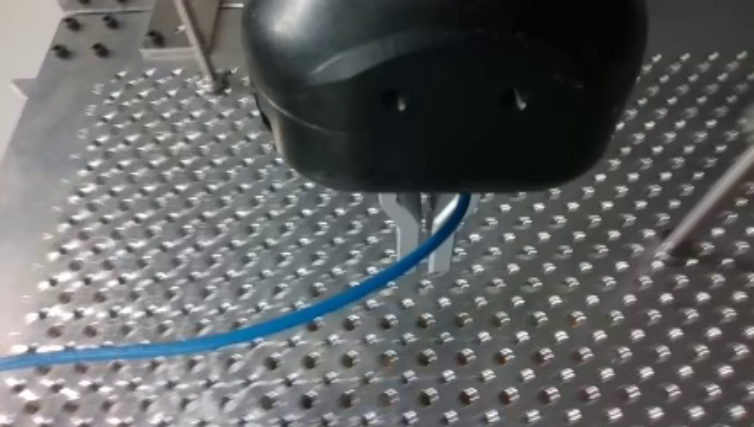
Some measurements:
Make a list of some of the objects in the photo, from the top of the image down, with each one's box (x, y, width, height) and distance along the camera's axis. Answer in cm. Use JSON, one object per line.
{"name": "metal rod", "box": [174, 0, 48, 91], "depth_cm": 34.5}
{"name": "metal rod", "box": [658, 146, 96, 110], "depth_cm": 25.2}

